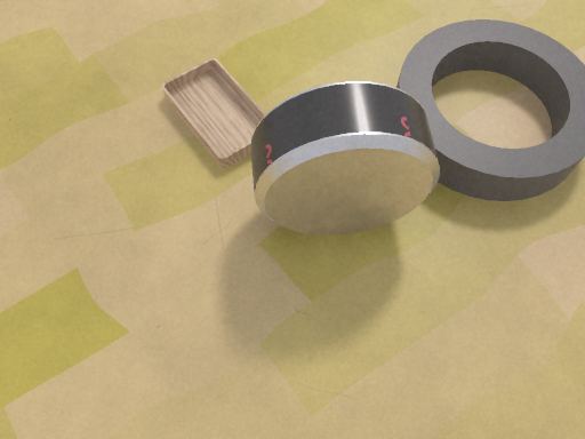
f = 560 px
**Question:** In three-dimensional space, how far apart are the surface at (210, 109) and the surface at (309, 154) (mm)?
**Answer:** 125

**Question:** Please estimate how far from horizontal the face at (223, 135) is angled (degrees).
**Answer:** 0

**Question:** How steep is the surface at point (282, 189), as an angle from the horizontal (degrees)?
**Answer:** 90

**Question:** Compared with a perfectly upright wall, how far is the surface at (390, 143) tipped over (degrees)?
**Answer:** 41

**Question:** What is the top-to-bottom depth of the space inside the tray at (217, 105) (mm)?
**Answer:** 8

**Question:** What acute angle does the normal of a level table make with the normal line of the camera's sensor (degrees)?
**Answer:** 28

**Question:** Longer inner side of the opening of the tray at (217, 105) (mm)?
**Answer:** 62

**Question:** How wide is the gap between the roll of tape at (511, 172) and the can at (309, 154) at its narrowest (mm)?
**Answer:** 14

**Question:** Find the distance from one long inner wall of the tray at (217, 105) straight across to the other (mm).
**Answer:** 35

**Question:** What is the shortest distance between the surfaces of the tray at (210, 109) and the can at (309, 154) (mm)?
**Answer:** 27

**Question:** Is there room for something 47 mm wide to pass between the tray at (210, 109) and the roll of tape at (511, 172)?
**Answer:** Yes

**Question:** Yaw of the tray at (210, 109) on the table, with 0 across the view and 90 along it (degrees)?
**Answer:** 53

